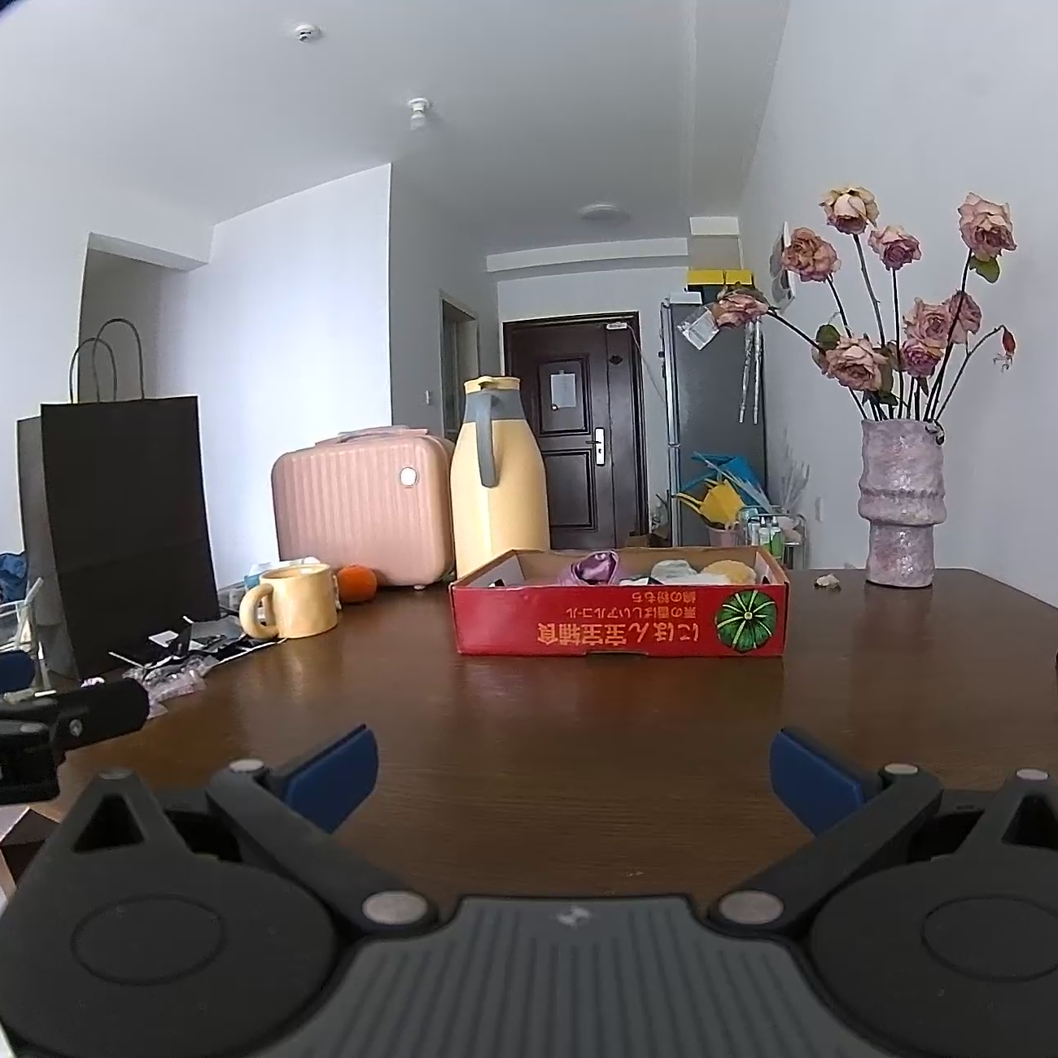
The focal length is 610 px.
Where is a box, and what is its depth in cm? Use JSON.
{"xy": [513, 608], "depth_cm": 57.8}
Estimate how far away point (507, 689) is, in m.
0.511
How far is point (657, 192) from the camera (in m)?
3.283
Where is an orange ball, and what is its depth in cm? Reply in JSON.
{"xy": [360, 585], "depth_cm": 84.3}
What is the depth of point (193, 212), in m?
2.649
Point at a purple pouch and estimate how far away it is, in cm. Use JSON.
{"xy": [599, 567], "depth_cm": 64.6}
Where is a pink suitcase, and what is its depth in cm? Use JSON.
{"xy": [364, 497], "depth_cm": 88.2}
